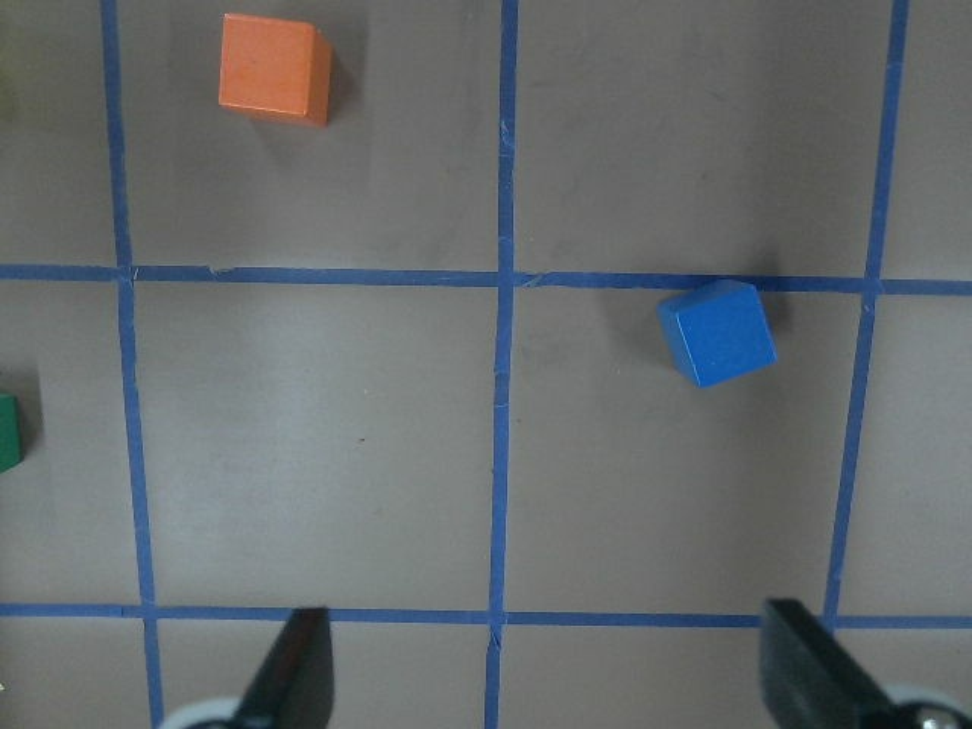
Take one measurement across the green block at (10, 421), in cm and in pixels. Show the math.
Real span ≈ 4.8 cm
Opposite edges: (10, 395), (10, 467)
Apparent span = 467 - 395 = 72 px
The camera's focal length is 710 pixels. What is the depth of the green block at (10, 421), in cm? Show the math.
Distance = focal length * real span / apparent span = 710 * 4.8 / 72 = 47.3 cm
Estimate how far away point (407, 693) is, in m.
0.515
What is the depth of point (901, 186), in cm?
44.7
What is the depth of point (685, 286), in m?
0.459
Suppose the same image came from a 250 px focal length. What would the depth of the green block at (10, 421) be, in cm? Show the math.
Distance = focal length * real span / apparent span = 250 * 4.8 / 72 = 16.7 cm
